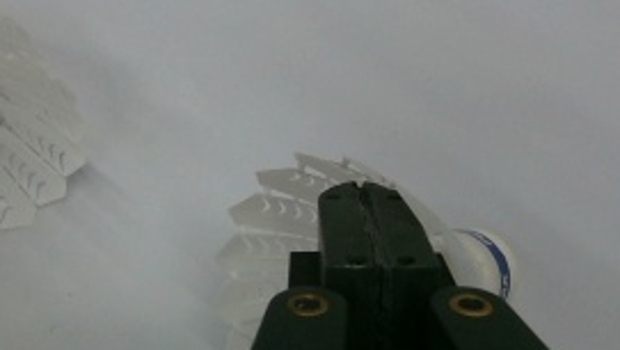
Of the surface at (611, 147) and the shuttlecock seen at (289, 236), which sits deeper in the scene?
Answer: The surface at (611, 147).
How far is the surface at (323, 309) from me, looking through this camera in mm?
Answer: 70 millimetres.
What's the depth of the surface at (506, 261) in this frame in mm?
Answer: 154 millimetres.
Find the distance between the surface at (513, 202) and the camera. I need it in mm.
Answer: 167 millimetres.
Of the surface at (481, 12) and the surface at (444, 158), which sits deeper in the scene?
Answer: The surface at (481, 12).
